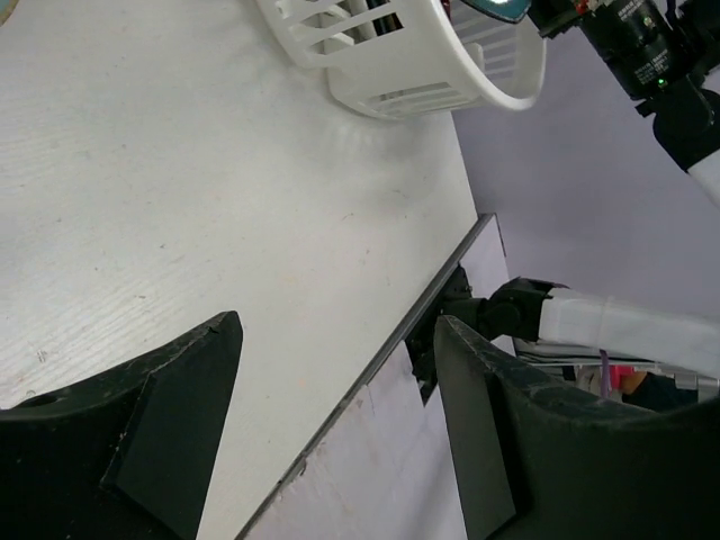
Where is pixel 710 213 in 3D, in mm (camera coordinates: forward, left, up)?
(652, -536, 91)

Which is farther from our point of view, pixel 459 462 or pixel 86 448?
pixel 459 462

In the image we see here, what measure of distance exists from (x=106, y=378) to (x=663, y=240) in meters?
0.831

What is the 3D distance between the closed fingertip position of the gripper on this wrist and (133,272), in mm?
197

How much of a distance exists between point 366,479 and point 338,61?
42.6 cm

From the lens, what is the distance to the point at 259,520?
1.195ft

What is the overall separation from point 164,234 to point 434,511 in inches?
20.86

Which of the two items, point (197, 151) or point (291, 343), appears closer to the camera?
point (197, 151)

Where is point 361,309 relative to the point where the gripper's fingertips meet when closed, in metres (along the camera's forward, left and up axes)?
(0.341, -0.017, -0.023)

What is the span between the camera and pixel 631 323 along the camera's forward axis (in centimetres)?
48.3

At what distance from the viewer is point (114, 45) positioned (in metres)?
0.284

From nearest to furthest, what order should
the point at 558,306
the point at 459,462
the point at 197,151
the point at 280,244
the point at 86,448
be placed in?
the point at 86,448, the point at 459,462, the point at 197,151, the point at 280,244, the point at 558,306

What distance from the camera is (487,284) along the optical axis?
79.1cm

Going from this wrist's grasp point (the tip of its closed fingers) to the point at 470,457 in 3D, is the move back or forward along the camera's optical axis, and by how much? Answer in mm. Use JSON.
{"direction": "back", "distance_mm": 46}

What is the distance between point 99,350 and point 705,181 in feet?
1.738

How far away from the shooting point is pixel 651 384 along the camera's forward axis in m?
1.483

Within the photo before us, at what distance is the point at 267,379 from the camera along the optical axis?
377 mm

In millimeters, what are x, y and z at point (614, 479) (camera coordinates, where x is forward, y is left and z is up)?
(51, -31, -24)

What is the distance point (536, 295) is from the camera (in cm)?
53.6

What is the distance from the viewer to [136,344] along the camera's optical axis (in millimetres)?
289

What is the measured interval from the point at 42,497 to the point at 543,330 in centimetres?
54.8

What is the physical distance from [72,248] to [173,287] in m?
0.070

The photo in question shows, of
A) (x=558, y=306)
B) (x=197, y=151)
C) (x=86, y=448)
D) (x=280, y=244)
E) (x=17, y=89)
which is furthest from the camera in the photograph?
(x=558, y=306)

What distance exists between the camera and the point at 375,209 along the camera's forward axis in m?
0.519

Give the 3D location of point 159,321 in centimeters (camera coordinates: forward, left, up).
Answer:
(30.2, 13.2, -3.2)

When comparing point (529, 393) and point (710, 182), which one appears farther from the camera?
point (710, 182)

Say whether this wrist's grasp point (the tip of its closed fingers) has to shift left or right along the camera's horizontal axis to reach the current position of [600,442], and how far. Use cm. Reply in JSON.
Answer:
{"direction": "right", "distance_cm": 3.3}
